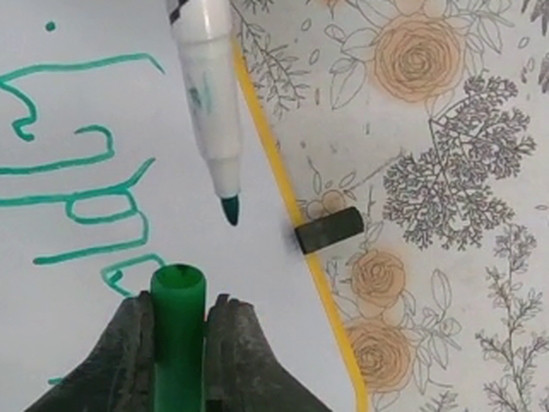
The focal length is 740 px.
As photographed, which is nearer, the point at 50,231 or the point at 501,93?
the point at 50,231

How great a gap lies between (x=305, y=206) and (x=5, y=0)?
0.556ft

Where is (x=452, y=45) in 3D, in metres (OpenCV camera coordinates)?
(0.080, -0.073, 0.348)

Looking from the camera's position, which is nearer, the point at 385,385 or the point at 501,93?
the point at 501,93

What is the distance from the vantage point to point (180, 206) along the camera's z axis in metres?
0.311

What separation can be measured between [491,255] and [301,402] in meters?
0.284

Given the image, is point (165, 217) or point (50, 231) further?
point (165, 217)

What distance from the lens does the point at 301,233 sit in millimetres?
329

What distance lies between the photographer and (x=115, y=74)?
30.3cm

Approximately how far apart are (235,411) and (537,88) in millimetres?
295

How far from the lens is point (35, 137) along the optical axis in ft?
0.916

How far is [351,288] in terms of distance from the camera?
1.217 ft

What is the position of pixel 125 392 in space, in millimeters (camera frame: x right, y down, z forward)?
(-19, 24, 91)

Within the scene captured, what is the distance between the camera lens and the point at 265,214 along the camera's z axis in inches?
13.16

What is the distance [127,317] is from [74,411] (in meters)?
0.039

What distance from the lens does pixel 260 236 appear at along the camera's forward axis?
33.1cm

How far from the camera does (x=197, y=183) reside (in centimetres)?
31.7

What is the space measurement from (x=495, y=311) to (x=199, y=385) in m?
0.258

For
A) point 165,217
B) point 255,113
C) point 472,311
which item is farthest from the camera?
point 472,311

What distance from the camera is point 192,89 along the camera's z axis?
119 mm

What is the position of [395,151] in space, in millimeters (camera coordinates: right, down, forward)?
(56, -26, 358)

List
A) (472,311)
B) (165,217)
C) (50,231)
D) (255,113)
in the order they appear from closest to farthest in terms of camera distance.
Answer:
(50,231) < (165,217) < (255,113) < (472,311)

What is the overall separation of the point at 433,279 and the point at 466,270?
0.051 ft
